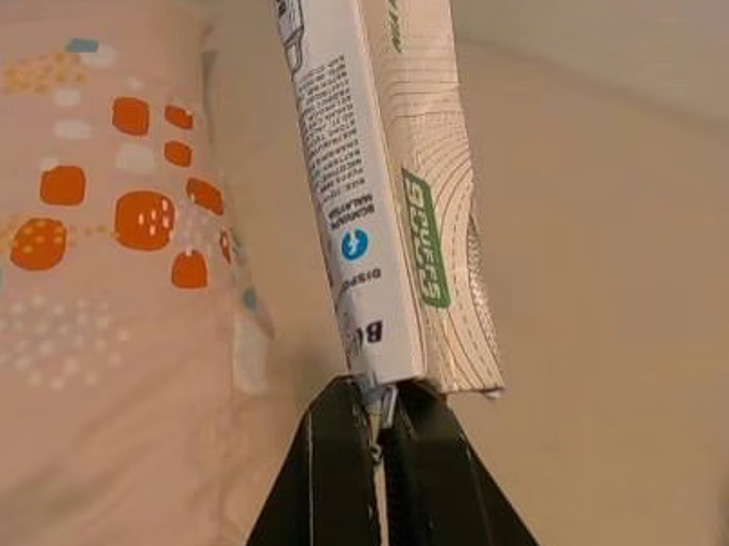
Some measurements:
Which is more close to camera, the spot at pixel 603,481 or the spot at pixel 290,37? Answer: The spot at pixel 290,37 is closest.
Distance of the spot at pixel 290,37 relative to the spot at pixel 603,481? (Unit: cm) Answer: Just about 44.2 cm.
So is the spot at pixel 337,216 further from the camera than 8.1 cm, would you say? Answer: yep
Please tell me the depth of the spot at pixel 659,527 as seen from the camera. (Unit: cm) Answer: The depth is 47.0 cm.
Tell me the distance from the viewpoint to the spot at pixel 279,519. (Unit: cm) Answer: 7.6 cm or so.
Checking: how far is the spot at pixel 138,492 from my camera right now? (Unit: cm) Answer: About 31.8 cm from the camera.
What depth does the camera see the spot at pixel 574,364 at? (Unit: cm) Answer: It's about 55.4 cm away.
